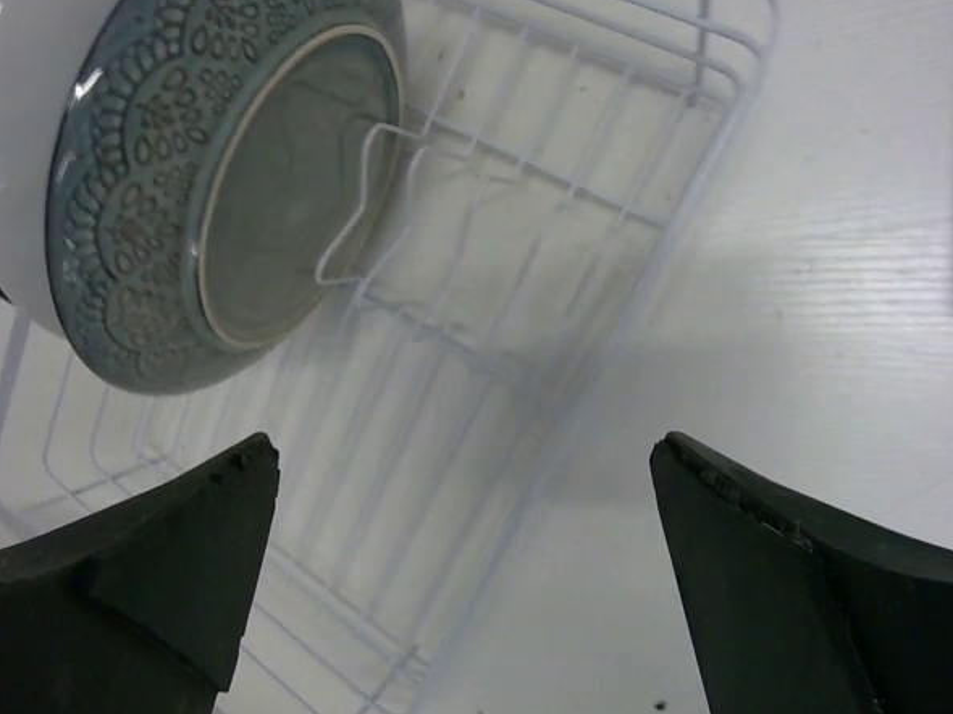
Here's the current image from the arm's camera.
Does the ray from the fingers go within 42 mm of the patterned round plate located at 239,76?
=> no
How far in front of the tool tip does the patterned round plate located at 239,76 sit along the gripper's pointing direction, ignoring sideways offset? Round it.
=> 5 in
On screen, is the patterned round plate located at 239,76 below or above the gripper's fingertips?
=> above
